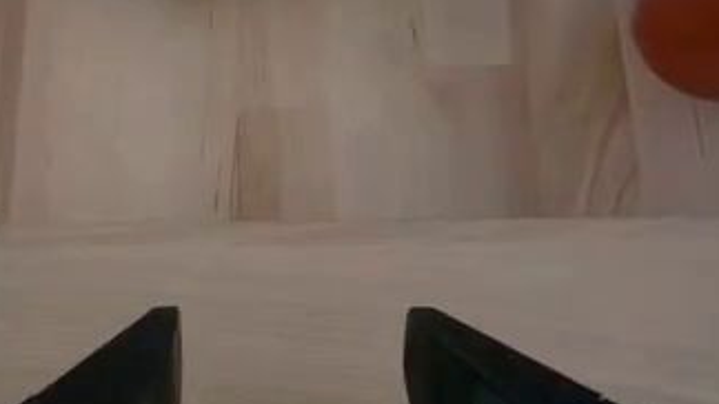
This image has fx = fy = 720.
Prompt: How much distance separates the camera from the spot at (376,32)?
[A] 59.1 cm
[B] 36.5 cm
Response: [B] 36.5 cm

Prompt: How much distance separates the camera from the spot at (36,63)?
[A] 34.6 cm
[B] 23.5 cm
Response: [A] 34.6 cm

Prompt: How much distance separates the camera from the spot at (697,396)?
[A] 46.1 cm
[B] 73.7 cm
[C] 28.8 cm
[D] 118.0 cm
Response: [C] 28.8 cm

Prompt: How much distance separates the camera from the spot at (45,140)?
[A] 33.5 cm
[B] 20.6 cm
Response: [A] 33.5 cm

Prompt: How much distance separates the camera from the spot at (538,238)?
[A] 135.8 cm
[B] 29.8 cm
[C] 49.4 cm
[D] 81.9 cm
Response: [B] 29.8 cm

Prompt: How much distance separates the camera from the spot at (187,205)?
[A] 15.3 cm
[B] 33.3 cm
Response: [B] 33.3 cm

